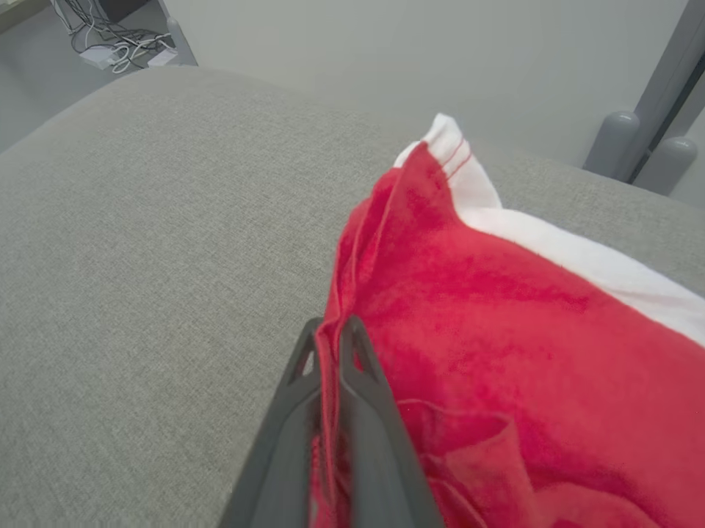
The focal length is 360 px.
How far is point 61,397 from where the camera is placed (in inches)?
6.86

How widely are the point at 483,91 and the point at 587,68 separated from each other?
13.4cm

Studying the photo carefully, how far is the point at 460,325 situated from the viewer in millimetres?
149

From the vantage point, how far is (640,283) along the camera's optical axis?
0.169 m

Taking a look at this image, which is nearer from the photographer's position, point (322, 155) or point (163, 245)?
point (163, 245)

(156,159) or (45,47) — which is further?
(45,47)

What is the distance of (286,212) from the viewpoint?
9.31 inches

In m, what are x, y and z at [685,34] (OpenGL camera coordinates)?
(0.331, 0.229, -0.383)

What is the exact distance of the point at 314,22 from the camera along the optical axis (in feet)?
2.149

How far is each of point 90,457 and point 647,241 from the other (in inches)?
11.89

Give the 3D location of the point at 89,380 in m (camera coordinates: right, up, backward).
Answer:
(-0.140, -0.062, -0.178)

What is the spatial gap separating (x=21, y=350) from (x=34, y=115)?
7.102 ft

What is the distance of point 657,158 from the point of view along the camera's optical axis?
0.454 metres

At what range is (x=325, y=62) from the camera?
0.705 meters

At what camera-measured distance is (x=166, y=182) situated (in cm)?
27.3

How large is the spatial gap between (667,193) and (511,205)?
1.248 ft

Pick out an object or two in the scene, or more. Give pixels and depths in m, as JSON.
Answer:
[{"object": "cloth", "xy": [480, 307], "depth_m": 0.158}]

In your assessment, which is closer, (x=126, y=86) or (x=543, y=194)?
(x=543, y=194)
